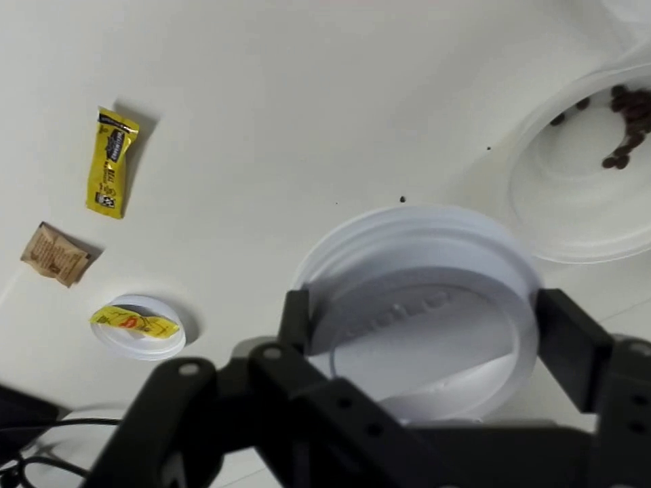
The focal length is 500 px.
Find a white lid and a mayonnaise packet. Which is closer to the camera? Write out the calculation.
White lid: at (419, 278), depth ≈ 14.6 cm
Mayonnaise packet: at (117, 129), depth ≈ 35.3 cm
Comparison: 14.6 < 35.3
Closer: white lid
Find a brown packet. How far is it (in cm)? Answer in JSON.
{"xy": [54, 256], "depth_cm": 44.2}
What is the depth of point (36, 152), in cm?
37.4
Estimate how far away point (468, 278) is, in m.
0.146
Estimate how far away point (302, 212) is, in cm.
41.7
